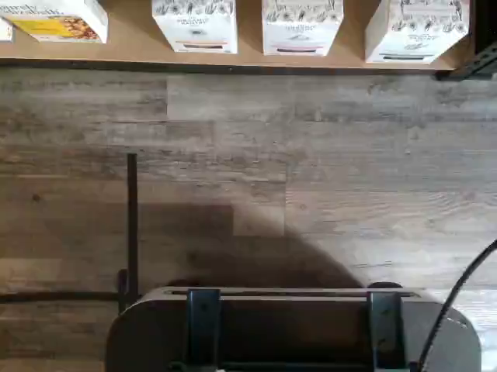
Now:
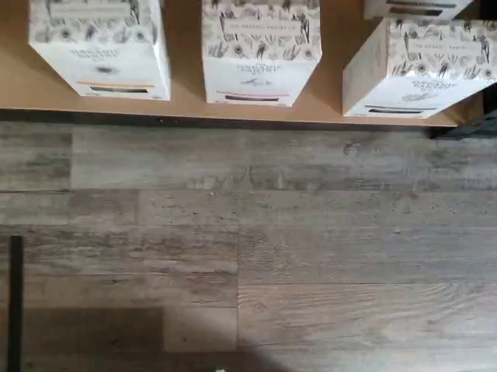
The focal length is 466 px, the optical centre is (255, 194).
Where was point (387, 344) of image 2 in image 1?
[396, 235]
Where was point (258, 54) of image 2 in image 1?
[300, 18]
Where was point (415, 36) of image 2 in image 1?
[408, 2]
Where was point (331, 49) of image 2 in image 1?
[358, 11]
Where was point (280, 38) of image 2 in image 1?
[315, 7]
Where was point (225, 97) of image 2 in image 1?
[277, 50]
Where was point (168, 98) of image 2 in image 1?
[235, 52]
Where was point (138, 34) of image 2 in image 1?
[221, 7]
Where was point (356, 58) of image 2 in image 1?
[373, 18]
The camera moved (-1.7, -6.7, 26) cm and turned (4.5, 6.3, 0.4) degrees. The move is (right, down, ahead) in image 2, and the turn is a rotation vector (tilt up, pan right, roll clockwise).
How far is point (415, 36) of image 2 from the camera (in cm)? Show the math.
In image 1: (408, 2)
Lens distortion: small
Without the rotation = (408, 2) rotated by (-4.5, -6.3, -0.4) degrees = (348, 48)
Parallax in x = 348 - 415 = -67 px
Pixels from centre = 348 - 255 = 93 px
Depth = (focal length · move right - pixels from centre · move ahead) / parallax = (466 · (-1.7) - 93 · 26) / (-67) = (-792.2 - 2418) / (-67) = -3210.2 / (-67) = 47.9 cm
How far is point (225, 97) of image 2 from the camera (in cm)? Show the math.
In image 1: (277, 50)
Lens distortion: small
Without the rotation = (277, 50) rotated by (-4.5, -6.3, -0.4) degrees = (225, 89)
Parallax in y = 89 - 97 = -8 px, too small to triangulate
Estimated depth ≈ 61.3 cm
